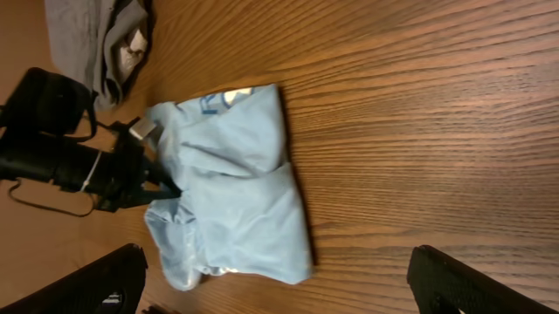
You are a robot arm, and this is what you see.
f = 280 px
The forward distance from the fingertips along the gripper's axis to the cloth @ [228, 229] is nineteen centimetres.
